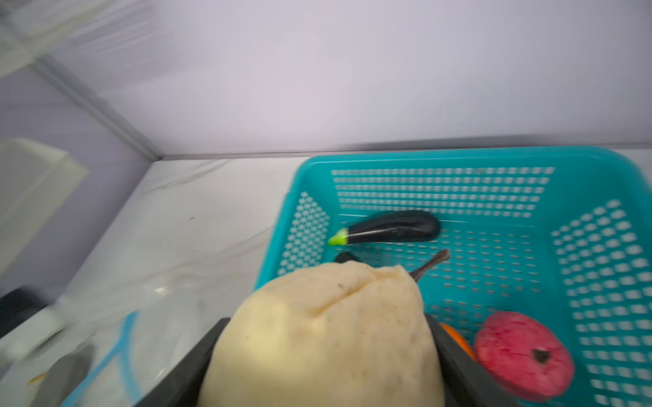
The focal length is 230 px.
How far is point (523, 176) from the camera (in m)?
0.259
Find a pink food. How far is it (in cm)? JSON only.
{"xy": [522, 355], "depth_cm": 19.8}
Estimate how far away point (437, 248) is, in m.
0.323
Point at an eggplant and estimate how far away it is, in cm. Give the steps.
Position in the image: (388, 227)
Edge pixels: (341, 229), (440, 225)
Size in pixels = √((440 − 341)² + (229 − 225)²) = 99 px
Actual size ≈ 13.7 cm
Depth = focal length × actual size / size in pixels = 230 × 13.7 / 99 = 31.8 cm
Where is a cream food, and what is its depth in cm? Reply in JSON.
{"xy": [328, 335], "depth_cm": 6.3}
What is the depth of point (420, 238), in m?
0.311
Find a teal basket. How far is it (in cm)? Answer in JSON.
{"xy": [458, 158], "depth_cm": 26.7}
